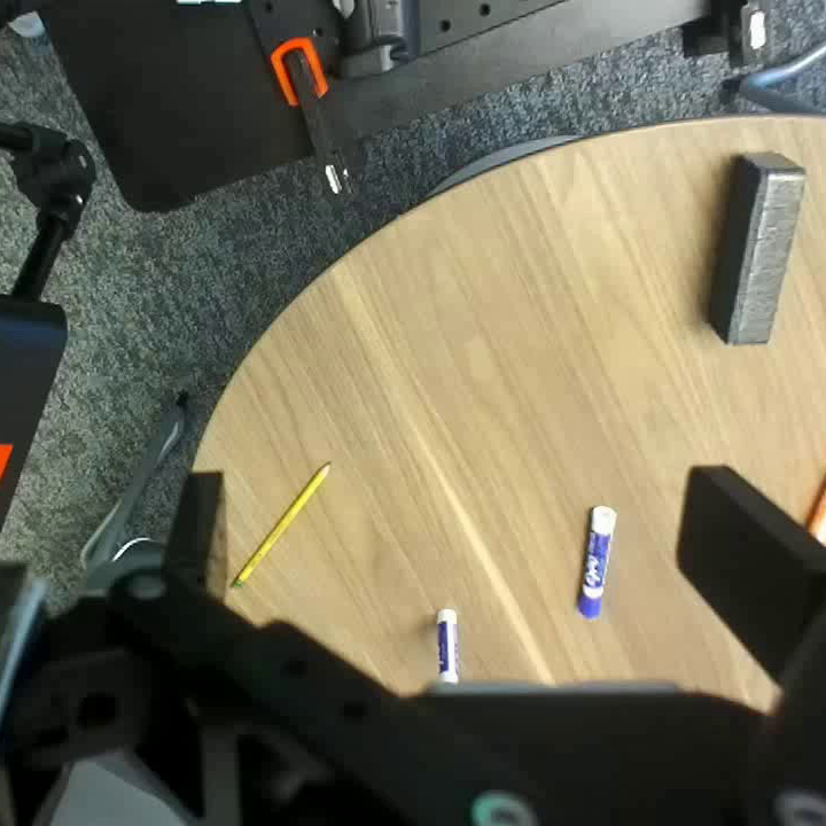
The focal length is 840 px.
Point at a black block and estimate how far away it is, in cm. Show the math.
Pixel: (760, 254)
Opposite edges: (733, 344), (773, 153)
Size in pixels = sqrt((773 - 733)^2 + (344 - 153)^2) = 195 px
Actual size: about 13.7 cm
Depth = focal length * actual size / size in pixels = 840 * 13.7 / 195 = 59.0 cm
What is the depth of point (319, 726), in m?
0.082
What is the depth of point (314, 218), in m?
1.435
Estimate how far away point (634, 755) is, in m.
0.087
